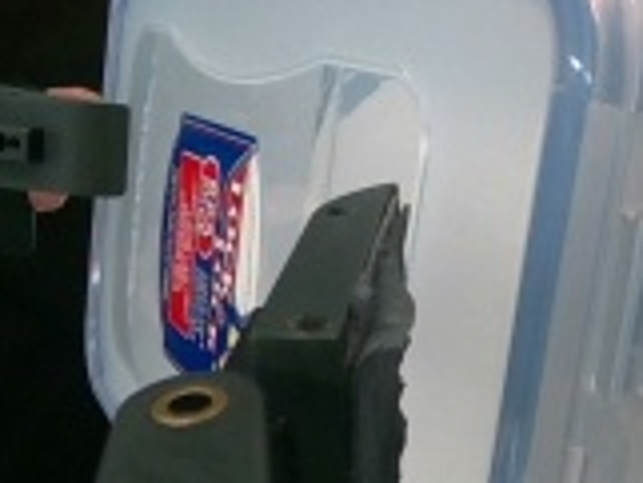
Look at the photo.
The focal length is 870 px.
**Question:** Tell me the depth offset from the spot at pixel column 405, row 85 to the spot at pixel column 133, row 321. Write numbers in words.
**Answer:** one hundred twenty-nine millimetres

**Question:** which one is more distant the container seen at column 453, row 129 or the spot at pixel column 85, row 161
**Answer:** the spot at pixel column 85, row 161

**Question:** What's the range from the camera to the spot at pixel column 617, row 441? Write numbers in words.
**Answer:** eighty-seven millimetres

